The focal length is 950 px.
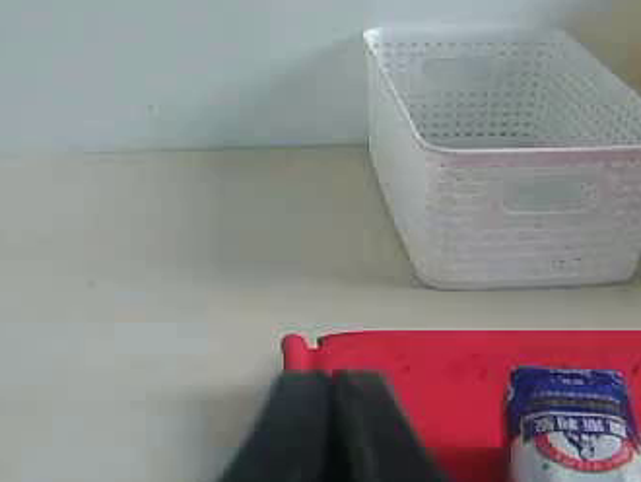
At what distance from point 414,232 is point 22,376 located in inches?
8.71

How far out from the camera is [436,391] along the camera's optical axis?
441 millimetres

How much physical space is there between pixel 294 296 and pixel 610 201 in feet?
0.584

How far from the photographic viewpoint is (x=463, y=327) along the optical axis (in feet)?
1.640

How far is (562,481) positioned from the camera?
1.118ft

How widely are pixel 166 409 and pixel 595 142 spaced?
0.333 meters

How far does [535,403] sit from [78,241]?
0.310 m

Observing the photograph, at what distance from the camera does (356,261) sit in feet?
1.829

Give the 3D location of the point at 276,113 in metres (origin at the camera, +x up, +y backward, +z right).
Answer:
(0.093, -0.690, -0.032)

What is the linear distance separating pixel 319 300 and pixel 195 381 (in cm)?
9.1

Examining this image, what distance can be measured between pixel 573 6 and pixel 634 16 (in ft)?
0.154

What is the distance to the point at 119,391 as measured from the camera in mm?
454

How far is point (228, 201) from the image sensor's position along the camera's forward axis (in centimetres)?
62.1

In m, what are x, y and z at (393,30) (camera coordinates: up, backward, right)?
(0.148, -0.662, 0.051)

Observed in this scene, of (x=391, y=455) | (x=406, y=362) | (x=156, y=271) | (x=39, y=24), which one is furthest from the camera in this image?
(x=39, y=24)

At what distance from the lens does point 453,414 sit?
0.431m

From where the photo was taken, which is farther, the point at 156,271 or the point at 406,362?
the point at 156,271

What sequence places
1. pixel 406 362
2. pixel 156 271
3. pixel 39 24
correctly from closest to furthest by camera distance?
pixel 406 362
pixel 156 271
pixel 39 24

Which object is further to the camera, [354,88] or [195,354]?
[354,88]

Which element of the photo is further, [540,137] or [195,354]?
[540,137]

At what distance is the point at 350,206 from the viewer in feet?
2.024

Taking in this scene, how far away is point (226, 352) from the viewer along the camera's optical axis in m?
0.481

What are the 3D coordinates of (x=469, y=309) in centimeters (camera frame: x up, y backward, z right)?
(-3.7, -51.4, 8.0)
